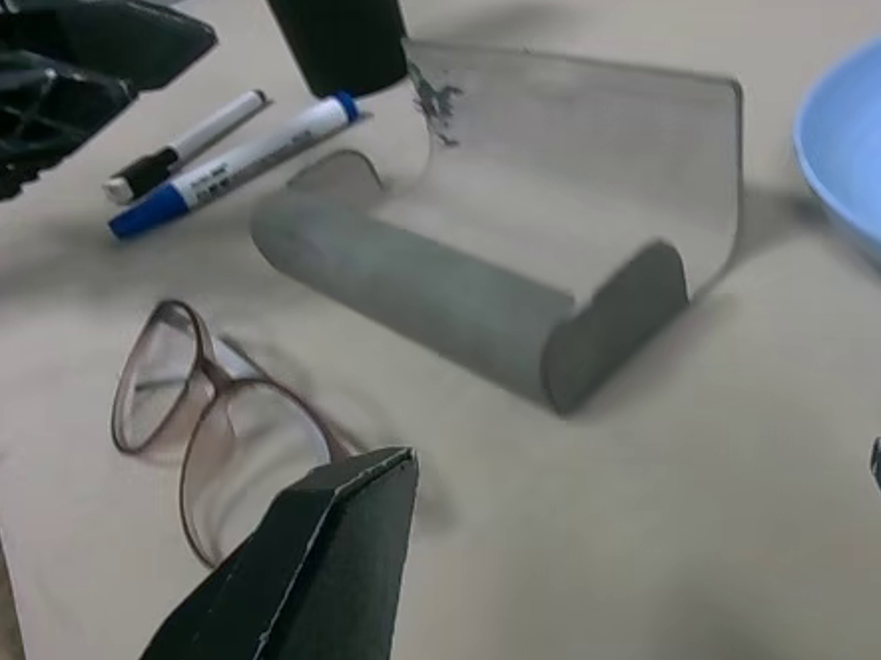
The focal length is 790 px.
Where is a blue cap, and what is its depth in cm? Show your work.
Location: (164, 204)
Edges: (117, 237), (180, 195)
Size in the image = √((180 - 117)² + (237 - 195)²) = 76 px
Real size ≈ 3.1 cm
Depth = focal length × real size / size in the image = 790 × 3.1 / 76 = 32.2 cm
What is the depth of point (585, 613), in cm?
16.1
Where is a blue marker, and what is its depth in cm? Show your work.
Location: (222, 174)
Edges: (112, 233), (355, 104)
Size in the image = √((355 - 112)² + (233 - 104)²) = 275 px
Real size ≈ 13.0 cm
Depth = focal length × real size / size in the image = 790 × 13.0 / 275 = 37.3 cm
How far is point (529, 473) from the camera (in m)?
0.193
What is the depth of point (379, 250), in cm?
24.0
